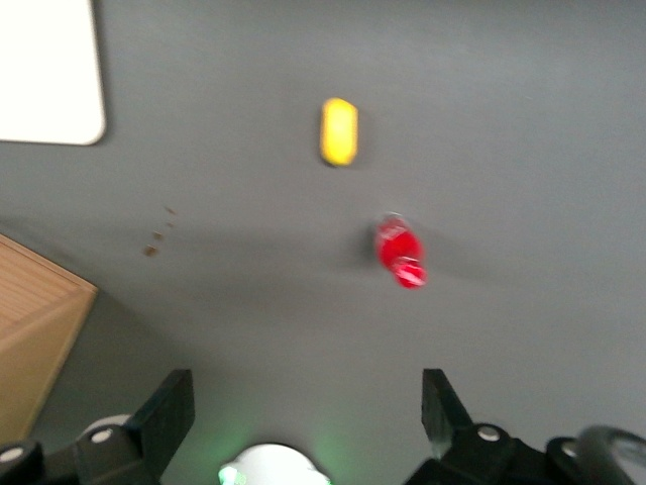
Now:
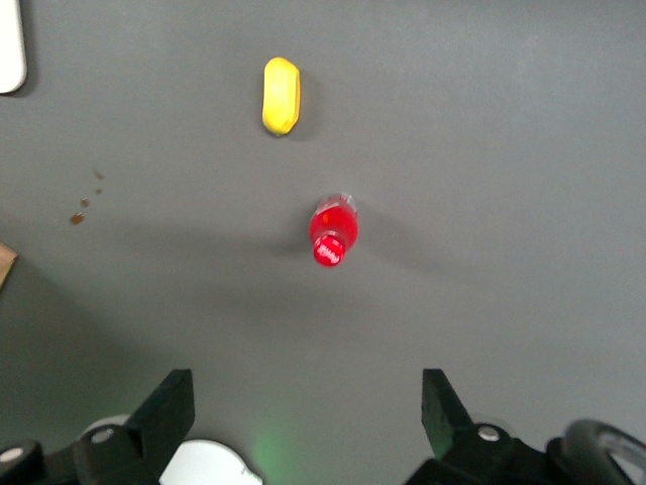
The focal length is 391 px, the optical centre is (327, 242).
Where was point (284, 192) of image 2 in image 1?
[342, 216]
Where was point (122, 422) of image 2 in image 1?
on the gripper
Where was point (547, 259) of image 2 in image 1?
[583, 260]
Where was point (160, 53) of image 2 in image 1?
[226, 98]
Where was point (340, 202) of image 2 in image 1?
[400, 224]
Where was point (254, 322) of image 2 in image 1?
[318, 335]
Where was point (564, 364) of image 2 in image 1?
[602, 354]
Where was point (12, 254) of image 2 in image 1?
[93, 287]
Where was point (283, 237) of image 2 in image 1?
[342, 257]
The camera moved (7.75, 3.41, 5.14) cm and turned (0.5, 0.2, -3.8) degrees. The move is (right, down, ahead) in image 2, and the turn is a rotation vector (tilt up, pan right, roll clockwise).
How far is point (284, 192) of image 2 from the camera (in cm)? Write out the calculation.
In image 1: (342, 216)
Lens distortion: small
With the camera's turn undone = (342, 216) rotated by (-0.5, -0.2, 3.8) degrees = (342, 220)
Parallax in x = 342 − 284 = 58 px
Pixels from centre = 342 − 327 = 15 px
Depth = (focal length × move right − pixels from centre × move ahead) / parallax = (391 × 7.75 − 15 × 5.14) / 58 = (3030.25 − 77.1) / 58 = 2953.15 / 58 = 50.9 cm
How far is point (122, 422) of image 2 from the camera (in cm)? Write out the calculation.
In image 1: it moves with the camera, so can't triangulate
Estimated depth ≈ 10.6 cm
